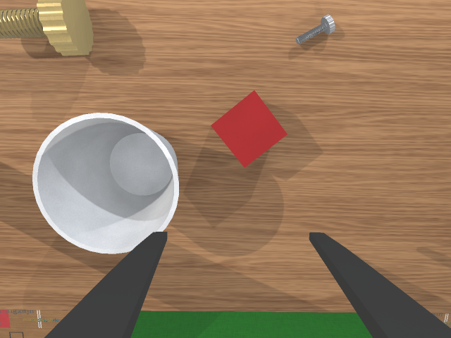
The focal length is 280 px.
Lateral shift needed to align the end effector with the bolt at column 323, row 26?
1. 3.0 in to the right
2. 3.0 in to the left
Answer: 1. 3.0 in to the right
Operator check: the cup at column 106, row 182 left or right of TCP?
1. right
2. left
Answer: 2. left
What forward distance along the gripper's pointing direction separates the fingertips from the cup at column 106, row 182?
1. 4.5 in
2. 2.2 in
3. 1.1 in
4. 9.3 in
Answer: 1. 4.5 in
does the gripper need to shift left to line up with the bolt at column 57, row 22
1. No
2. Yes
Answer: 2. Yes
The gripper should point straight at the block at column 249, row 129. How far must it move in each in-plane direction?
1. 0.5 in to the right, 1.6 in down
2. 0.5 in to the right, 1.6 in up
Answer: 2. 0.5 in to the right, 1.6 in up
Is point column 172, row 265 leftward or rightward of the gripper?
1. right
2. left
Answer: 2. left
